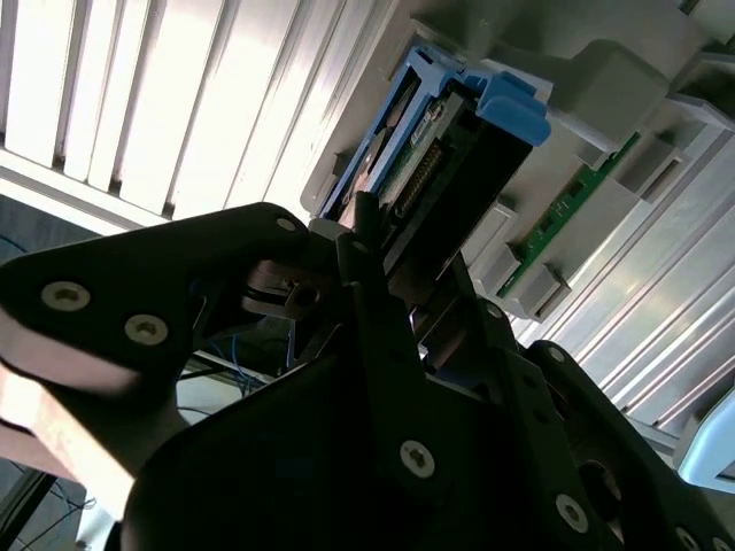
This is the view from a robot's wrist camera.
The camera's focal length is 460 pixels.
How far is point (706, 214) from where the picture was taken? Tell me briefly.
About 321 millimetres.

distance camera point (690, 235)
Tell me briefly.
Roughly 330 millimetres from the viewpoint.

From this vantage point, how far off is point (123, 71)? Tell me briefly.
Roughly 286 millimetres.

Is the camera closer to point (554, 63) than to point (447, 487)? Yes or no?
no

